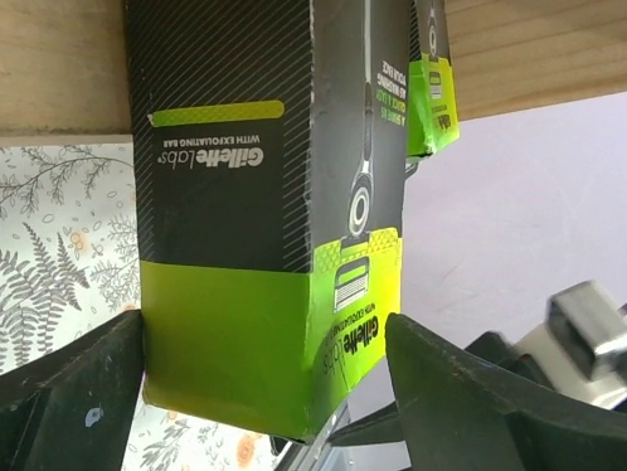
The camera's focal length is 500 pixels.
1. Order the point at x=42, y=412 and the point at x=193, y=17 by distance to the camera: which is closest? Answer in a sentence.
The point at x=42, y=412 sits closer.
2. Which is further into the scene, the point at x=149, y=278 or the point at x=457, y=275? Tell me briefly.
The point at x=457, y=275, I'd say.
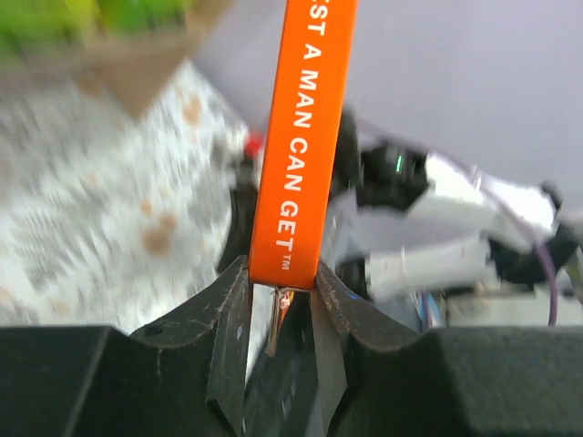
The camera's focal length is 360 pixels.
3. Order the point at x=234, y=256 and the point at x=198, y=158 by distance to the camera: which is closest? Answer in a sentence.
The point at x=234, y=256 sits closer.
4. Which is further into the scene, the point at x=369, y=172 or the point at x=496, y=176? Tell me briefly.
The point at x=496, y=176, I'd say.
